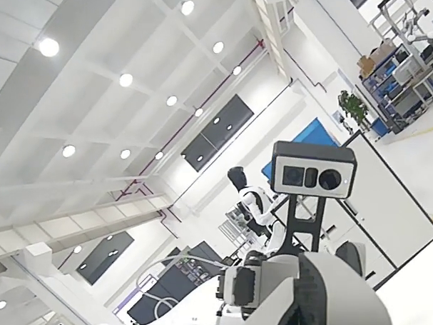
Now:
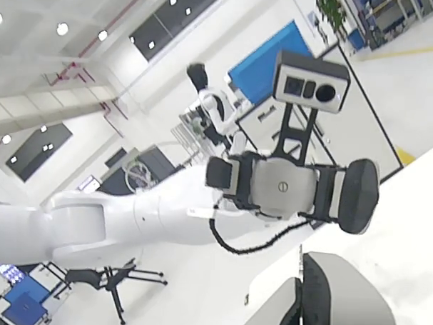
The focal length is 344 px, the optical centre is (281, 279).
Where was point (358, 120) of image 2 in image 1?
[391, 196]
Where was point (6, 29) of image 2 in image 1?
[78, 158]
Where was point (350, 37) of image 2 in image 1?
[373, 126]
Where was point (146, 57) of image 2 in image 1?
[196, 168]
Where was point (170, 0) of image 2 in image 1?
[214, 120]
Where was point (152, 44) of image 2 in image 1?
[200, 158]
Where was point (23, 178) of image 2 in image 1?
[91, 282]
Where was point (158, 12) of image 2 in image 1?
[204, 131]
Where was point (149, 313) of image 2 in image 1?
out of view
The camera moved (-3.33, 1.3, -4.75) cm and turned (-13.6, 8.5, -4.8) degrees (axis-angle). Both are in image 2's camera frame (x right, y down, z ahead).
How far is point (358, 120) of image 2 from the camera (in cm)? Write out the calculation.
Match in image 1: (391, 196)
Lens distortion: small
With the camera's turn undone = (391, 196) rotated by (13.6, -8.5, 4.8) degrees = (354, 116)
Disparity in x = 354 − 358 = -4 px, too small to triangulate
Depth by eye ≈ 212.7 cm
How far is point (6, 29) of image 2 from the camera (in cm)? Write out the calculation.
Match in image 1: (78, 158)
Lens distortion: too large to triangulate
Depth by eye ≈ 418.1 cm
